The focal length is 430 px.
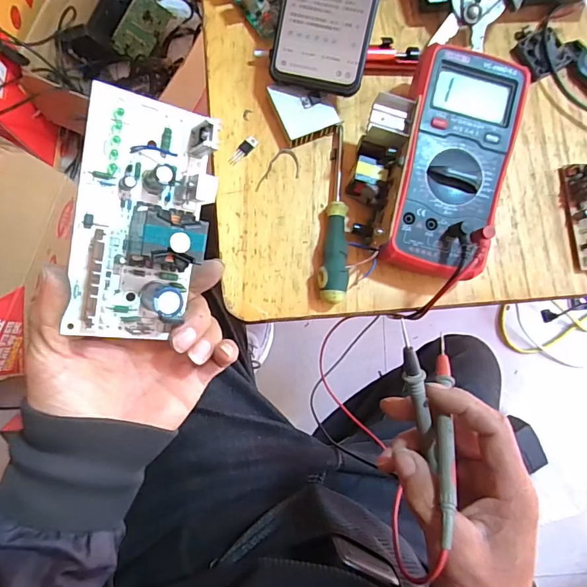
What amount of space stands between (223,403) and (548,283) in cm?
32.5

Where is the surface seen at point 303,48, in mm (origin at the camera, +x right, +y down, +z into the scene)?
(8, -202, 353)

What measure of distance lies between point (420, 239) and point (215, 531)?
31.8 centimetres

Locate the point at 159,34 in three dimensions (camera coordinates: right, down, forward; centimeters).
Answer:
(-27.4, -53.1, 87.5)

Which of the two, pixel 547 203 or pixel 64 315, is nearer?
pixel 64 315

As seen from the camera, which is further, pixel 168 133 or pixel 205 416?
pixel 205 416

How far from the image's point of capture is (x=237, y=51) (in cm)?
38.6

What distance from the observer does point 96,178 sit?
25.0 cm

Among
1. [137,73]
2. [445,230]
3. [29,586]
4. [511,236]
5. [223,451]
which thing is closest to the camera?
[29,586]

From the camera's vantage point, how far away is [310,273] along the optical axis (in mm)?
366

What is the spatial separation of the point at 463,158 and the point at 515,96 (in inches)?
2.62

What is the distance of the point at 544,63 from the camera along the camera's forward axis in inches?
15.49

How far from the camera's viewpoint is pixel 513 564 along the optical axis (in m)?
0.250

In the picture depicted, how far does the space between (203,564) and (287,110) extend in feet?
1.312

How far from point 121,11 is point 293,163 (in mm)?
782

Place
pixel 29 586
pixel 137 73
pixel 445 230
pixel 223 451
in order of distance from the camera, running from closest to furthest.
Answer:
pixel 29 586, pixel 445 230, pixel 223 451, pixel 137 73

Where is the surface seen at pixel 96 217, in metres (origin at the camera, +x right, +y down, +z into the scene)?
(-0.116, -0.045, 0.252)

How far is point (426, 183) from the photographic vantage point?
0.342 m

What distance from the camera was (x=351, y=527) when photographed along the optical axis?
1.212 ft

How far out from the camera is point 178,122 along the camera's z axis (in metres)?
0.269

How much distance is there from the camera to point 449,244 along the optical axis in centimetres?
34.2

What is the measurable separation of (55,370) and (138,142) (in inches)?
5.72
